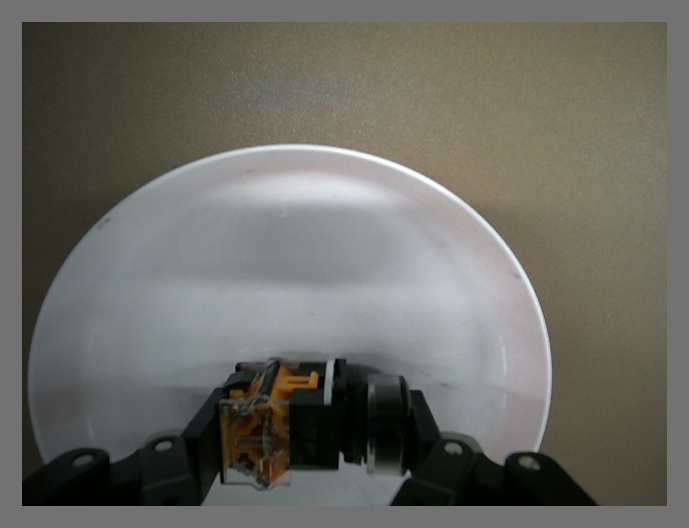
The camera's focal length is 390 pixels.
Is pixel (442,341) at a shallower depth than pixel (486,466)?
No.
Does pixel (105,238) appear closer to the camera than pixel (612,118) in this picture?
Yes.
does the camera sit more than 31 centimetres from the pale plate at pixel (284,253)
No.
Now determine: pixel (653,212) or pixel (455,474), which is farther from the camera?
The more distant is pixel (653,212).
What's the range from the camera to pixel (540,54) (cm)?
Maybe 13.8 centimetres.
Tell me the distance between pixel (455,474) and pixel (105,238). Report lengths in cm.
roughly 12.4 centimetres
